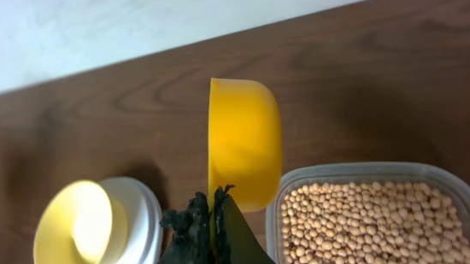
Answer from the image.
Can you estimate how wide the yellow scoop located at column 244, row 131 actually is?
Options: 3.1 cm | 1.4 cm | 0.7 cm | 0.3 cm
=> 3.1 cm
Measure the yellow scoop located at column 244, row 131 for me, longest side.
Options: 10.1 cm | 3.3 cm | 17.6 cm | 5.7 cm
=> 5.7 cm
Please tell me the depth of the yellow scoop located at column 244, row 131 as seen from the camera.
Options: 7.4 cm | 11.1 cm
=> 11.1 cm
